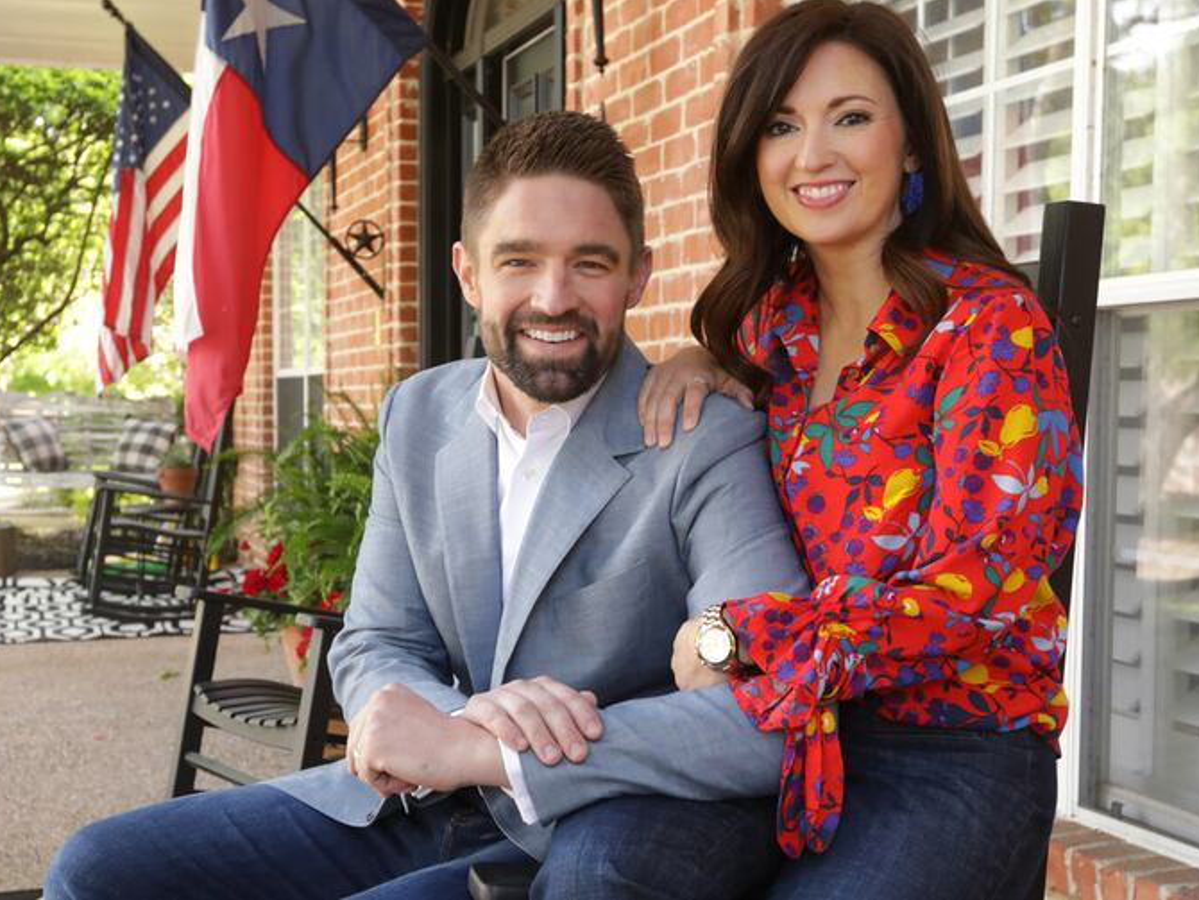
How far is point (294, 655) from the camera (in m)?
4.555
